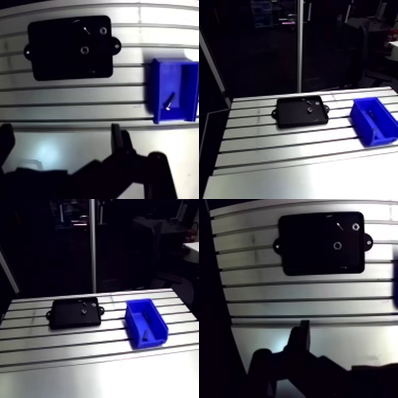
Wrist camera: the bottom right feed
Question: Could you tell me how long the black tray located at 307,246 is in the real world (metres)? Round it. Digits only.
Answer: 0.24

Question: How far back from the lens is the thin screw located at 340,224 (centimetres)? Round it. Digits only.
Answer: 45

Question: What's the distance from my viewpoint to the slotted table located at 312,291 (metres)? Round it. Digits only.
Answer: 0.53

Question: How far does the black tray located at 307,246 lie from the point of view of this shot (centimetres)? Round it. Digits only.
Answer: 48

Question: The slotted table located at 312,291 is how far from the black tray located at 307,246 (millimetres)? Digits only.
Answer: 121

